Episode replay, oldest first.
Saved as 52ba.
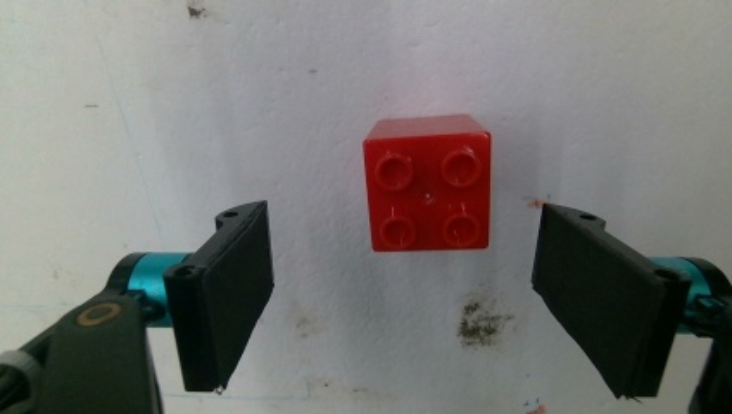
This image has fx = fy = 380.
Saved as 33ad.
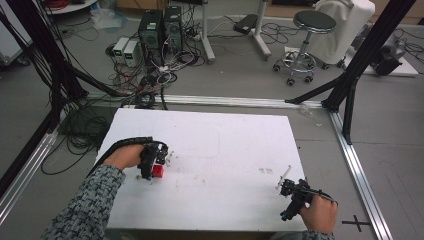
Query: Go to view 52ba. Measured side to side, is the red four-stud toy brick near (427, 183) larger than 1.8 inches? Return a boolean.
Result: False
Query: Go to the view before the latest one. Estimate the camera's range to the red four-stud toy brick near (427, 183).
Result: 4.2 inches.
